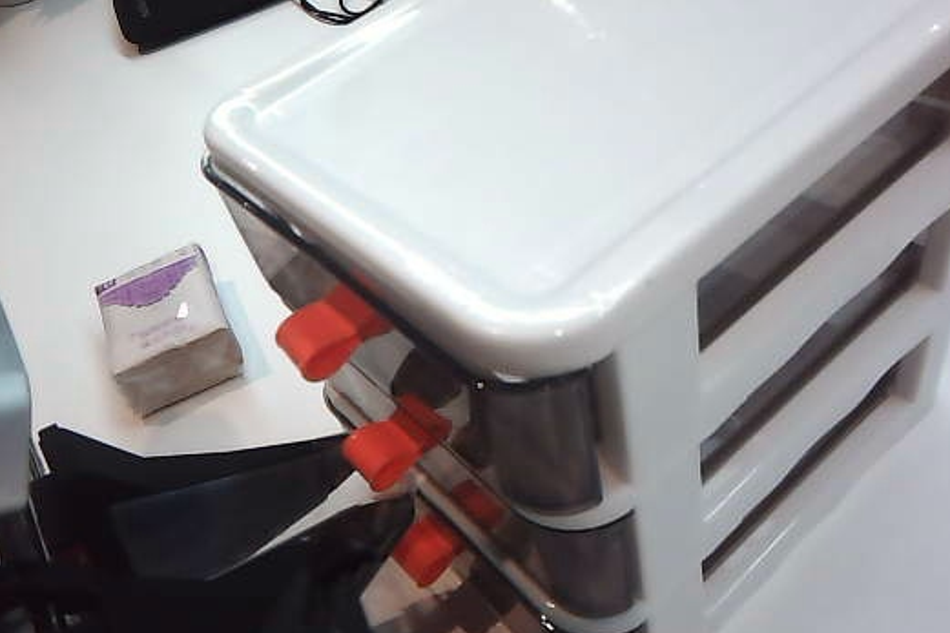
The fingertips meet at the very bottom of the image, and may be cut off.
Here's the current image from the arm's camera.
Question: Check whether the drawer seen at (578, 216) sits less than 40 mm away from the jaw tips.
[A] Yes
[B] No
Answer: B

